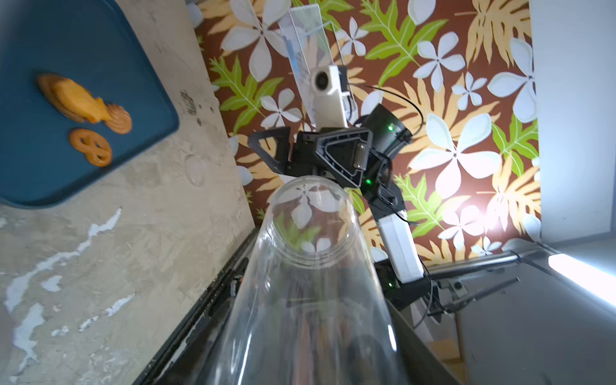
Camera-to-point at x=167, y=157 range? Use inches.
Around 16.3 inches.
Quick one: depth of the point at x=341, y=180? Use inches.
Around 9.2 inches.
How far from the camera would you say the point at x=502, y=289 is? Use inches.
Around 24.2 inches.
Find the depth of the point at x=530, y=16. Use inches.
Around 23.8 inches.
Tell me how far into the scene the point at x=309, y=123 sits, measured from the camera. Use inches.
Around 28.5 inches.
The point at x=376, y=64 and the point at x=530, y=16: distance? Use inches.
Around 16.9 inches.
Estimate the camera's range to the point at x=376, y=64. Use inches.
Around 26.1 inches.
